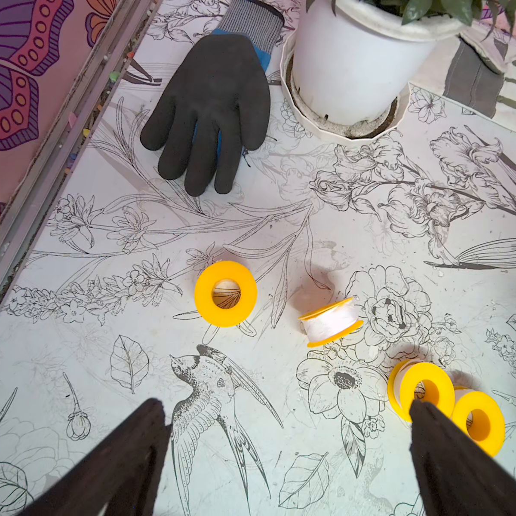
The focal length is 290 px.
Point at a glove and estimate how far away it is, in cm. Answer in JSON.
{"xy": [210, 113], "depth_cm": 30.9}
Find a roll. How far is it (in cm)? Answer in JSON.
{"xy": [477, 416], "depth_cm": 29.8}
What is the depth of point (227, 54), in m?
0.33
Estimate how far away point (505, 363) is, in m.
0.33
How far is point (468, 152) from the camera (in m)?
0.38
